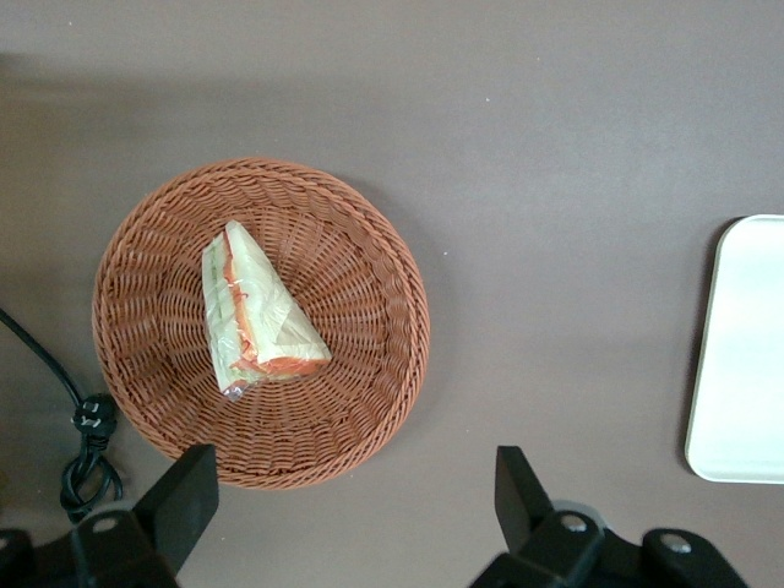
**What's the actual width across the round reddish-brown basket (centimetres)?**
29.0

